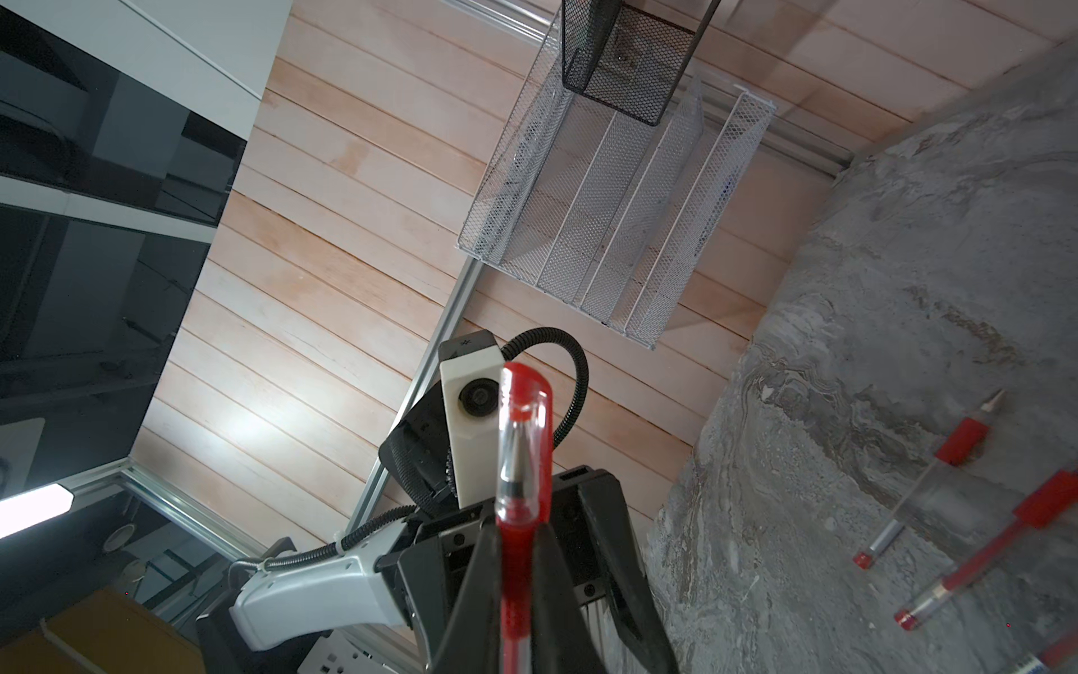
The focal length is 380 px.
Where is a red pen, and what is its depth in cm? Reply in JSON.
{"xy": [514, 499], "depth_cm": 7.9}
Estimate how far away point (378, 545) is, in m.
0.30
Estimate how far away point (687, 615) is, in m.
0.41
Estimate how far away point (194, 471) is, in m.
0.77
